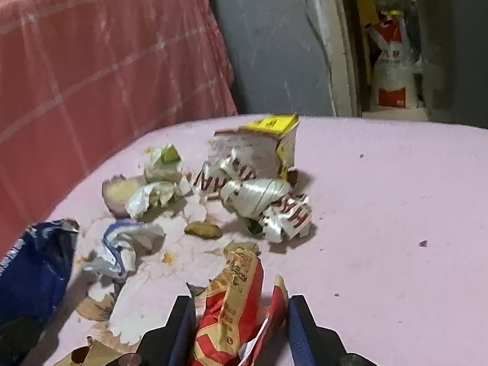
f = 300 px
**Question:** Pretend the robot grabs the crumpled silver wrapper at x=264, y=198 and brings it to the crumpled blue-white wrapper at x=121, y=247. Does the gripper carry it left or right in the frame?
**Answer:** left

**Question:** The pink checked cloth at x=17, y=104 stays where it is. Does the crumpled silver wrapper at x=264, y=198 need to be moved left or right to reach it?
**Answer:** left

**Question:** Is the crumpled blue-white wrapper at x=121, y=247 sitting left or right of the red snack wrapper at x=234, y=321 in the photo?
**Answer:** left

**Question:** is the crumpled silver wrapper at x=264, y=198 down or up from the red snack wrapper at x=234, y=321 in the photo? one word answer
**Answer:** up

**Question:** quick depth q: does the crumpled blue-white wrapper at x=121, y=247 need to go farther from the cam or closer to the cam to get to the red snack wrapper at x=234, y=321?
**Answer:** closer

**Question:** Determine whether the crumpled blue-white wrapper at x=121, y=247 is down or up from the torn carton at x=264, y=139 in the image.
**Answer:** down

